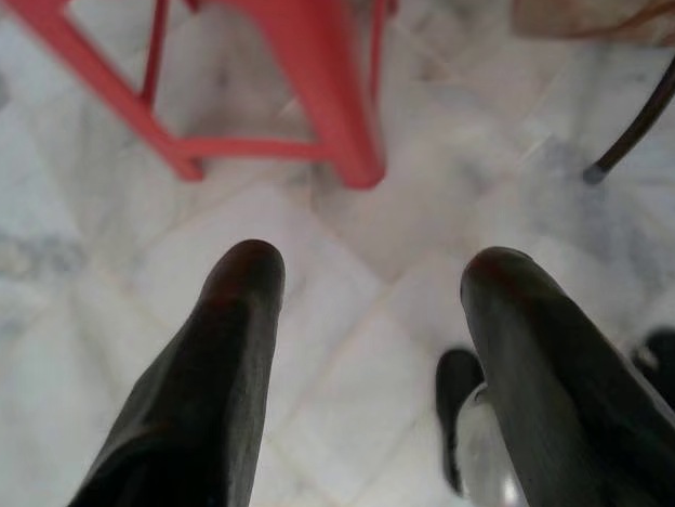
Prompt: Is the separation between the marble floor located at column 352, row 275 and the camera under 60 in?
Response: yes

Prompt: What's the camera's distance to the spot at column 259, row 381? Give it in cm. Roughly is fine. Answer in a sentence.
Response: Along the camera's viewing axis, the spot at column 259, row 381 is 7 cm out.

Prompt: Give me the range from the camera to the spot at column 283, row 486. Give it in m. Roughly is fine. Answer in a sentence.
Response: The estimated depth of the spot at column 283, row 486 from the camera is 0.64 m.

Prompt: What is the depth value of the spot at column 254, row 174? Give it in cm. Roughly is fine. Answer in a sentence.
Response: The spot at column 254, row 174 sits 72 cm from the camera.

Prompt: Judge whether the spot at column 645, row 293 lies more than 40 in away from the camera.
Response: no

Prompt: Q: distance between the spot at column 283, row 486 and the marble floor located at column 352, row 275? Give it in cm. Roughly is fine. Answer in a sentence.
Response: A straight line from the spot at column 283, row 486 to the marble floor located at column 352, row 275 would be 33 cm long.

